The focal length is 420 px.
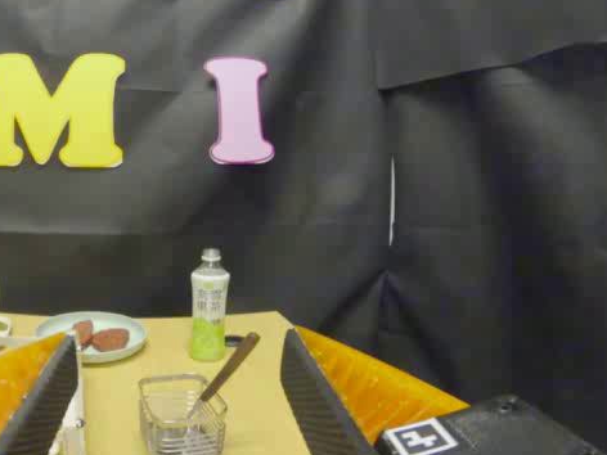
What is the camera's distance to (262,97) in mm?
999

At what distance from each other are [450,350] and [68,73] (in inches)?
47.08

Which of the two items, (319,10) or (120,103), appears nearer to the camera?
(120,103)

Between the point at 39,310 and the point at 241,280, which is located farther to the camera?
the point at 241,280

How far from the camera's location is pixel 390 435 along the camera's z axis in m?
0.083

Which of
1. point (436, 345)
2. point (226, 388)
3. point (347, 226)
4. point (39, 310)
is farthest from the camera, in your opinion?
point (347, 226)

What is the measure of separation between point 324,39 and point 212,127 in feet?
1.485

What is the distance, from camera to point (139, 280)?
0.918 meters

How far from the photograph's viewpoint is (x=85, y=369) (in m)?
0.538

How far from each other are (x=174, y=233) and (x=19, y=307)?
0.433 m

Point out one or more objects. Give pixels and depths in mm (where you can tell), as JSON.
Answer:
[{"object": "green-labelled bottle", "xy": [208, 306], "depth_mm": 622}, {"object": "small clear mesh basket", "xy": [183, 424]}, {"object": "spoon", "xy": [228, 372]}]

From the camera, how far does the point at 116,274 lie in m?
0.892

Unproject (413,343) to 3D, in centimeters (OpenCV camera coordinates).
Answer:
(31.0, 35.5, 104.3)

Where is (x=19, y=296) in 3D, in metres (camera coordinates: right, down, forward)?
(-0.635, 0.210, 0.788)

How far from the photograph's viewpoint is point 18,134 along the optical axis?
0.751 meters

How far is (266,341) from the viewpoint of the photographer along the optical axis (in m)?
0.765

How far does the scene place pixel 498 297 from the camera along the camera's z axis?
0.838m

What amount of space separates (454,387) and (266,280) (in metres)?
0.596
